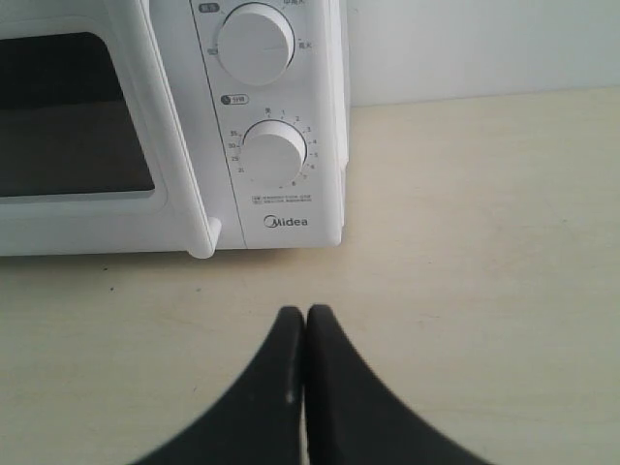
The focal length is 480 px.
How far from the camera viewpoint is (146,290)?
38.4 centimetres

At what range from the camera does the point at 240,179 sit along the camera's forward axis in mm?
349

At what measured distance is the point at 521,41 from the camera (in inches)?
22.27

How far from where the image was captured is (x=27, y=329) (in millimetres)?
364

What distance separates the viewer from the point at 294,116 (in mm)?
315

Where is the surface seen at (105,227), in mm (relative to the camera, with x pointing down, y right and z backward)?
(11, -157, -372)

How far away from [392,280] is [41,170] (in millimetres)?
274

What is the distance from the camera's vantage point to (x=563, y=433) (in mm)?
249

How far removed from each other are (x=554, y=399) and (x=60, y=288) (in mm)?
369

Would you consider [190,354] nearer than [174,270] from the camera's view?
Yes

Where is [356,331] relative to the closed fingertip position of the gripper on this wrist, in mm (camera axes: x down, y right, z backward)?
(48, 33, -201)

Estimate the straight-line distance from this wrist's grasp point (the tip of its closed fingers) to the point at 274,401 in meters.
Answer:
0.045

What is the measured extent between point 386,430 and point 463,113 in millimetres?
564

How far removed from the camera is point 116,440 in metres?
0.278

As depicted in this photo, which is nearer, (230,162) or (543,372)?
(543,372)

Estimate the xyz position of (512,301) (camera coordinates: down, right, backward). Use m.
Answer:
(0.060, 0.139, -0.327)

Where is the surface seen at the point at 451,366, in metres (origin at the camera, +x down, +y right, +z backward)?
(0.093, 0.087, -0.290)

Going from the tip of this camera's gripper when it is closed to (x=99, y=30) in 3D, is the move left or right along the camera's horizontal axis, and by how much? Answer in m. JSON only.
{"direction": "left", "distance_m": 0.118}

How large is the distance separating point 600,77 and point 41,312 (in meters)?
0.646

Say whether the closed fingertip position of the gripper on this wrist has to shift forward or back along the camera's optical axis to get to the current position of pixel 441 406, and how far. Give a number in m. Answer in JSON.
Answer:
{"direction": "forward", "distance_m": 0.150}

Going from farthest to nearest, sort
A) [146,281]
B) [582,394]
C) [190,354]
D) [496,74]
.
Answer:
[496,74] > [146,281] > [190,354] > [582,394]

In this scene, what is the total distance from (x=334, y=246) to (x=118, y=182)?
6.66 inches

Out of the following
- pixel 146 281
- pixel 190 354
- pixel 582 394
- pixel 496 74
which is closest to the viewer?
pixel 582 394

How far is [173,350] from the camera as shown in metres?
0.328

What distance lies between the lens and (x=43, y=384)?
32.0 cm

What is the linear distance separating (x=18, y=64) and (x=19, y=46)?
14 millimetres
